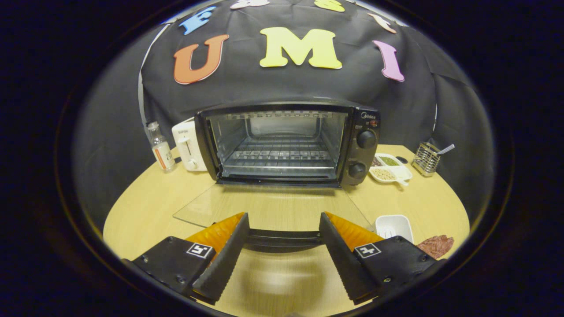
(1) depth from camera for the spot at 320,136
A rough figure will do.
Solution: about 43 cm
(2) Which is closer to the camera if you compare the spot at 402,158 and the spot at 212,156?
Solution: the spot at 212,156
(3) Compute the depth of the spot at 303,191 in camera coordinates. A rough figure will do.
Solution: about 30 cm
